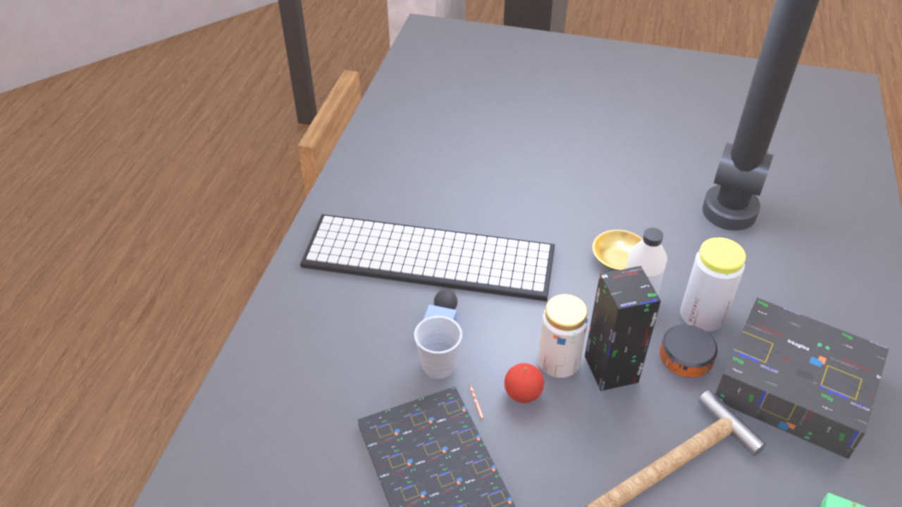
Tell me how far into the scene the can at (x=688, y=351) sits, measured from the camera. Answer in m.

around 1.30 m

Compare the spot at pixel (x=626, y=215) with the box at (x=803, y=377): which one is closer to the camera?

the box at (x=803, y=377)

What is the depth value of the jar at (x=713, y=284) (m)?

around 1.28 m

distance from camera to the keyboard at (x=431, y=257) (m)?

around 1.46 m

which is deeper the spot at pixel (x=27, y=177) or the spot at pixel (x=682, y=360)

the spot at pixel (x=27, y=177)

